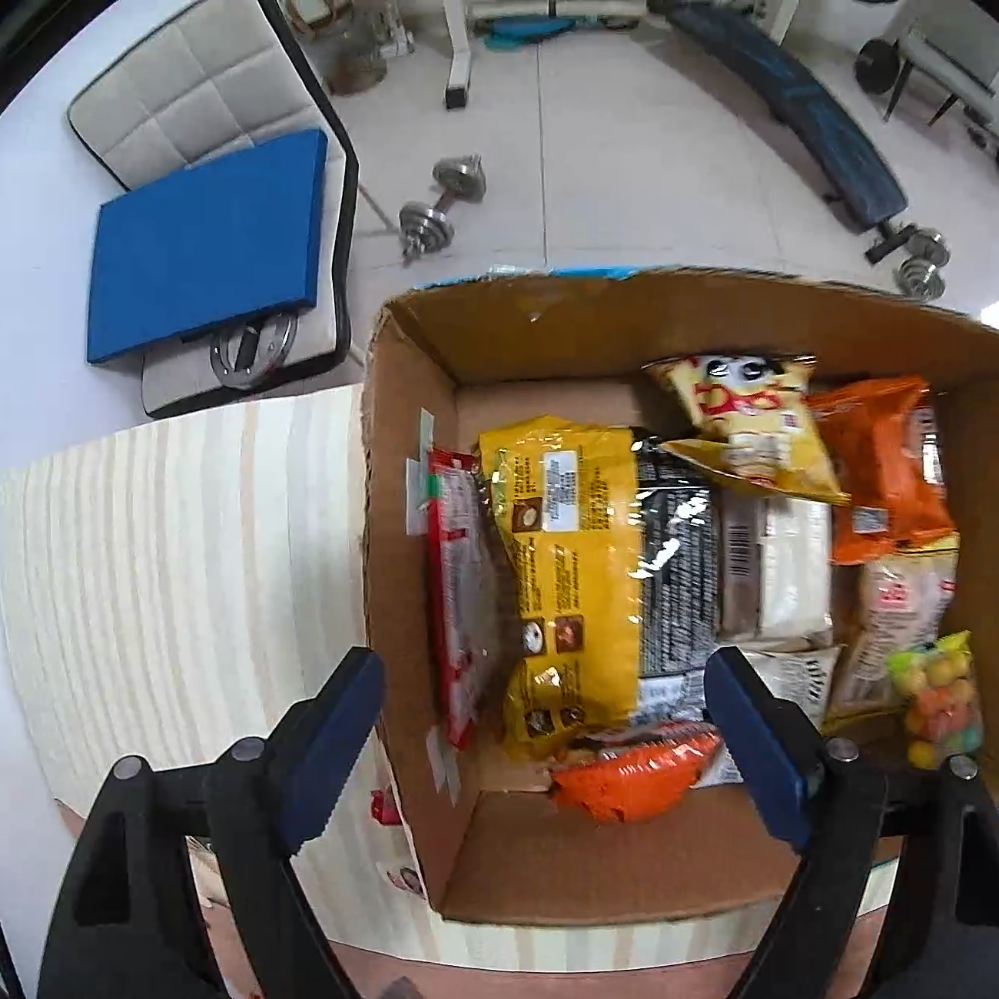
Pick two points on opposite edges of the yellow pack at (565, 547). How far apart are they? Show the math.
Actual size ≈ 14.8 cm
Opposite edges: (553, 417), (582, 731)
Size in pixels = √((582 - 553)² + (731 - 417)²) = 315 px
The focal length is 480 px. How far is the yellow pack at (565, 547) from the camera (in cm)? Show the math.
Distance from the camera = focal length × actual size / size in pixels = 480 × 14.8 / 315 = 22.6 cm
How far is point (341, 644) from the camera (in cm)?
25.4
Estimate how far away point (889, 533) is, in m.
0.20
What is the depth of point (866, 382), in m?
0.21
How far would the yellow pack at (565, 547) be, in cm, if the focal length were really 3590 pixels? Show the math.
Distance from the camera = focal length × actual size / size in pixels = 3590 × 14.8 / 315 = 168.7 cm
